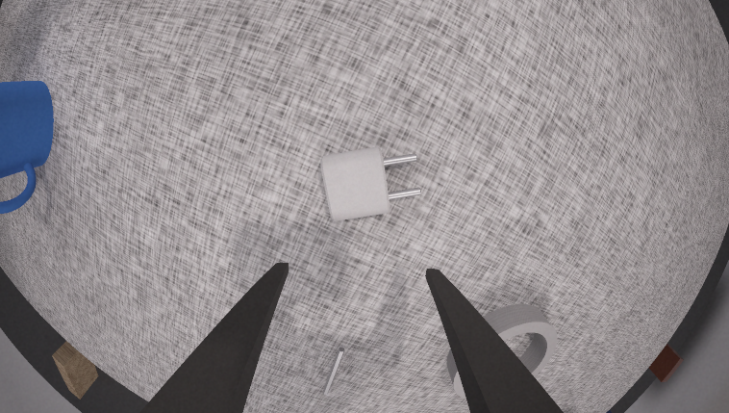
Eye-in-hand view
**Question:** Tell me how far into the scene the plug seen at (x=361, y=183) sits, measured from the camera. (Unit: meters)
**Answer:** 0.143 m

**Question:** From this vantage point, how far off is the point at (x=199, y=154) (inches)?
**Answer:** 6.0 in

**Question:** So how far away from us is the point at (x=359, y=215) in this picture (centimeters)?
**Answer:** 14.9 cm

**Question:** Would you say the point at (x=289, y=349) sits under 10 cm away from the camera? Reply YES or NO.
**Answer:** NO

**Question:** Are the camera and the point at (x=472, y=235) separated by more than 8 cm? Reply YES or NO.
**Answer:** YES

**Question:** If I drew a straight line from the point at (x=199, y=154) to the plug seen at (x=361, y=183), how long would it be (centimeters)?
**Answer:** 10.3 cm

